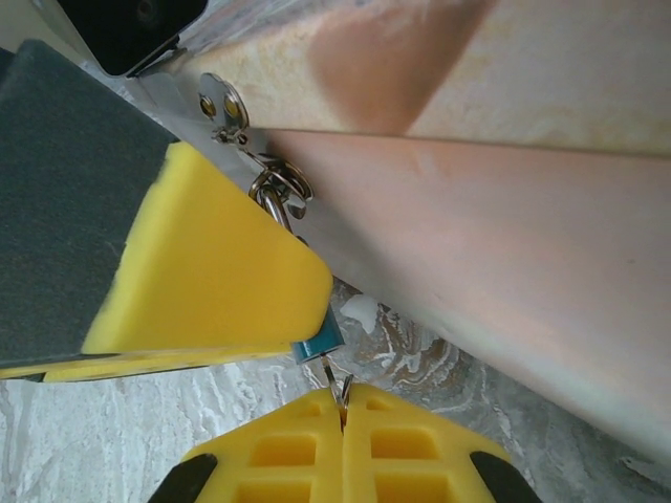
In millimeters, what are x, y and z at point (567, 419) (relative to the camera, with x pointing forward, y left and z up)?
(135, -77, -56)

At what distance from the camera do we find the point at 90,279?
6.0 cm

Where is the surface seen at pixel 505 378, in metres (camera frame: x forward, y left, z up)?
(0.150, -0.062, -0.047)

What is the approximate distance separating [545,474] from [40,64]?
16.5 cm

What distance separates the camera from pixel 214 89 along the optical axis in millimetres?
87

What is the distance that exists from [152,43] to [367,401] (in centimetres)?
12.1

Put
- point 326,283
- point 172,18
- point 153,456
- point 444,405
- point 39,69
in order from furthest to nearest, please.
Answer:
1. point 153,456
2. point 444,405
3. point 172,18
4. point 326,283
5. point 39,69

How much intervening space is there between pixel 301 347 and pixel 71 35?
0.344ft

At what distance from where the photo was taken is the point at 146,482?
20.6 cm

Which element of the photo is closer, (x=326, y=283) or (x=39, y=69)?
(x=39, y=69)

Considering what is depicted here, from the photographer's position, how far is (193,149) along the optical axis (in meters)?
0.067

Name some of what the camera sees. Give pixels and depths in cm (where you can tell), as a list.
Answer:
- key (336, 385)
- metal clasp (222, 108): 8.9 cm
- padlock (316, 344): 8.3 cm
- pink box (503, 220)

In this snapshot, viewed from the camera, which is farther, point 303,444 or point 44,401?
point 44,401

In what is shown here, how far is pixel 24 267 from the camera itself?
0.059m

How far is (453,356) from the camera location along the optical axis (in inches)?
6.41

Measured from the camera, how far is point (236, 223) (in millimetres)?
71

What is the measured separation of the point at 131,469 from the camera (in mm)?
215

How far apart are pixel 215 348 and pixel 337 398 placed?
29 millimetres
